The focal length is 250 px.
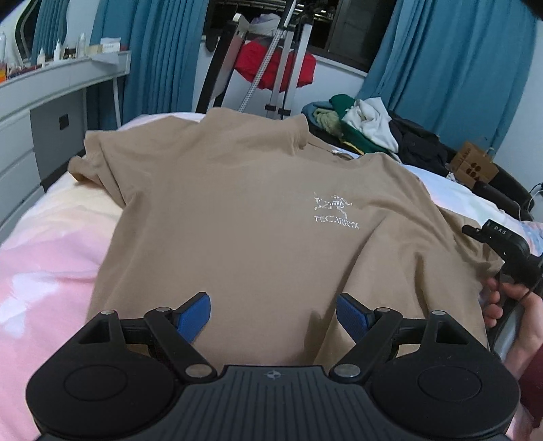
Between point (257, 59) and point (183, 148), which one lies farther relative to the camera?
point (257, 59)

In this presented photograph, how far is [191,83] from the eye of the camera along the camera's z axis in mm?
1423

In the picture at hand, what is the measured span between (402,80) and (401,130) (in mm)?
480

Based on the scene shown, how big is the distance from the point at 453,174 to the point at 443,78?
66.9 centimetres

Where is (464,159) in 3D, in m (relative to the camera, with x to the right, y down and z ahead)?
(1.261, -0.500, 1.279)

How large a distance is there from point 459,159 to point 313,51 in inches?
47.68

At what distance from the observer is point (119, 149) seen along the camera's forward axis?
0.280 metres

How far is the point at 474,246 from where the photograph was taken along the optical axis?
1.099ft

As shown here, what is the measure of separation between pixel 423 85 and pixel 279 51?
967 millimetres

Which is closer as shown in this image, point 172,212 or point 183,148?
point 172,212

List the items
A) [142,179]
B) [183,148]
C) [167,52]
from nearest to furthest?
[142,179] → [183,148] → [167,52]

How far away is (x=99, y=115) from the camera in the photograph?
1.436 m

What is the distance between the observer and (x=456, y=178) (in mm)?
1352

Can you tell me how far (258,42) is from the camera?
3.309 ft

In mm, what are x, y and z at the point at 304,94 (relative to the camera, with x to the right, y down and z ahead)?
(186, -905, 1448)

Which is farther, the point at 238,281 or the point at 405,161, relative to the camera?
the point at 405,161

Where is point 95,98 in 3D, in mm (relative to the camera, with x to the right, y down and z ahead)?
(-1351, -1017, 1323)

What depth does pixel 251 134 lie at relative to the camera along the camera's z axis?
1.177 feet

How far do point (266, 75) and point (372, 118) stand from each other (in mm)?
559

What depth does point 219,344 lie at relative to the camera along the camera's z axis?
0.488ft

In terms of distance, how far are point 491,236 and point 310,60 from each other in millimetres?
1185

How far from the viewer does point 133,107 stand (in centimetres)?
146.2

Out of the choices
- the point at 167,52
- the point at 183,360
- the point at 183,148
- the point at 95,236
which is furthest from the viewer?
the point at 167,52
